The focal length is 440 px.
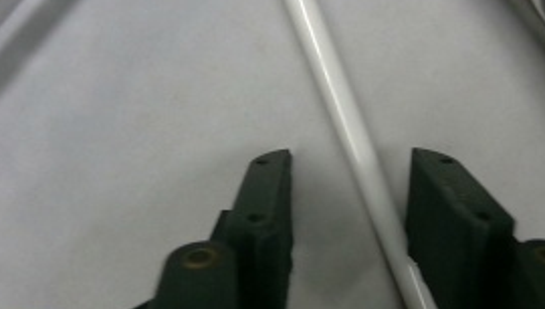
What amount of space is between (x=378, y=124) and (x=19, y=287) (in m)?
0.100

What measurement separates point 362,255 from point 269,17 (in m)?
0.066

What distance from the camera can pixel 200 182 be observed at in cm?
11.4

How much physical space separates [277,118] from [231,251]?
0.052 m

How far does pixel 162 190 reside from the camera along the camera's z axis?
115mm

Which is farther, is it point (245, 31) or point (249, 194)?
point (245, 31)

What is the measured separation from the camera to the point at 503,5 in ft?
0.360

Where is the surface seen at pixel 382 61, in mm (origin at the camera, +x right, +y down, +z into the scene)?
(29, -24, 112)

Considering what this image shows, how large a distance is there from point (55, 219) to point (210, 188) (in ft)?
0.132

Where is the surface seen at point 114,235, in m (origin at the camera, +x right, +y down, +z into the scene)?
(-0.040, 0.021, 0.115)

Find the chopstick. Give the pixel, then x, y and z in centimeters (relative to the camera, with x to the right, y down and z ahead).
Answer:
(334, 85), at (1.6, -1.8, 11.2)

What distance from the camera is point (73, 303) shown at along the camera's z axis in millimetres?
115

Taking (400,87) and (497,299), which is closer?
(497,299)

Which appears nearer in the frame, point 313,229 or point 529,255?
point 529,255

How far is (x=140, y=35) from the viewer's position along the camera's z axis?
4.64 inches

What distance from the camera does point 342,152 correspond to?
0.365 ft

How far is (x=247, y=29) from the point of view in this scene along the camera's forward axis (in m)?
0.115

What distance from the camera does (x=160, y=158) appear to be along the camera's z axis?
0.116 m
